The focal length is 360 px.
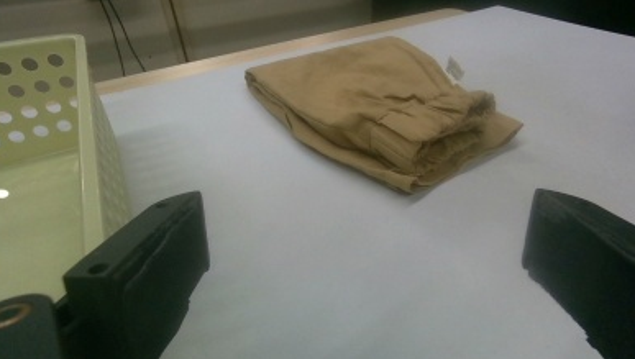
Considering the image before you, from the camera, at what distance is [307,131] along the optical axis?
278 millimetres

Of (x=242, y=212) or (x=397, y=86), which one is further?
(x=397, y=86)

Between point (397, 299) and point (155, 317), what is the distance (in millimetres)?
133

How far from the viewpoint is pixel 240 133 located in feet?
1.000

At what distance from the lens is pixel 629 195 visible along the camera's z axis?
0.226 metres

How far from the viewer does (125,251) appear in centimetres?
6.5

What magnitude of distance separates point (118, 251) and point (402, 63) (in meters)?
0.338

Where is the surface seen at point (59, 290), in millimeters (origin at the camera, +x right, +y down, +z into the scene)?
(-134, 58, 189)

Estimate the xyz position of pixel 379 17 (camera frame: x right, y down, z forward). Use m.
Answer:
(0.276, -0.717, 1.567)

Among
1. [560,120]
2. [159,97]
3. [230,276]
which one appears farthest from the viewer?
[159,97]

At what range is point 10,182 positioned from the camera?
0.256 metres

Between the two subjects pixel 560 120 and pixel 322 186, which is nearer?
pixel 322 186

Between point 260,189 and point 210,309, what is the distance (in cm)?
9.1

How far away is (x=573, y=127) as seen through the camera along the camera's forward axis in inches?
11.56

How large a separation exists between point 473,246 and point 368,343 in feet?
0.279

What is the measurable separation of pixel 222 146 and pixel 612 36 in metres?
0.531

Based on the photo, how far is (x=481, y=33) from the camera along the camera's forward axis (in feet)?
1.612

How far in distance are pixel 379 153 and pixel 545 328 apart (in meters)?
0.138

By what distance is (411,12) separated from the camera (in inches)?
56.47

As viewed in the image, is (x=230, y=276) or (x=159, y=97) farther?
(x=159, y=97)

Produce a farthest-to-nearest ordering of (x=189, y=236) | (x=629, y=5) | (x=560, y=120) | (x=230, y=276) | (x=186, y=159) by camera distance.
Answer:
(x=629, y=5) → (x=560, y=120) → (x=186, y=159) → (x=230, y=276) → (x=189, y=236)

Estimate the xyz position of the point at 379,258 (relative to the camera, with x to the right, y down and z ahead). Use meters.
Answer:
(0.035, 0.044, 0.196)

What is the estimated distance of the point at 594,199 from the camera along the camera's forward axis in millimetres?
225
